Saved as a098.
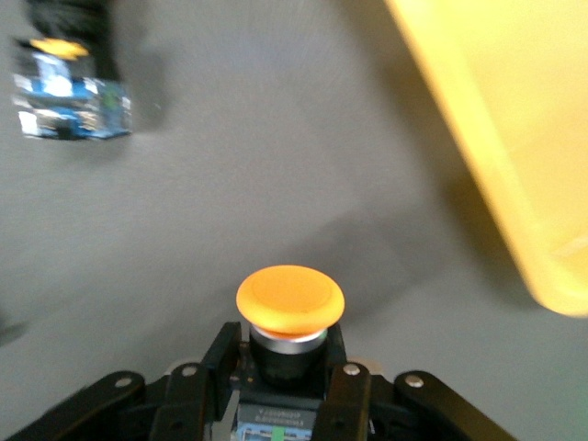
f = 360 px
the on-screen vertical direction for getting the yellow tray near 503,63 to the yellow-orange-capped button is down
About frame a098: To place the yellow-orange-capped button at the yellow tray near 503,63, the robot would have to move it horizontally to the right in the image.
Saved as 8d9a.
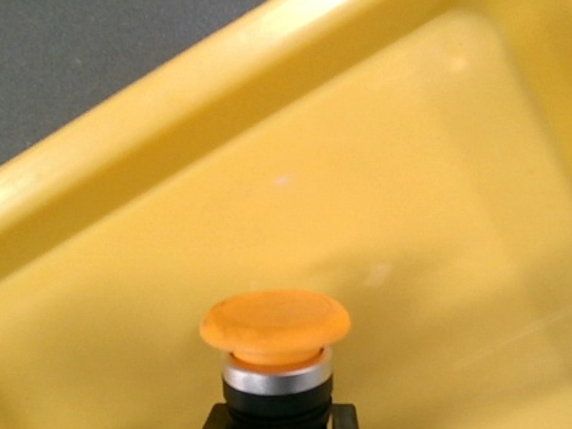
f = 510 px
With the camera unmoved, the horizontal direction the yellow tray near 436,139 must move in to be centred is left.
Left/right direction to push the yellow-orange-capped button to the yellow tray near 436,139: right.
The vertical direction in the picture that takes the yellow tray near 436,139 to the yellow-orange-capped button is down.
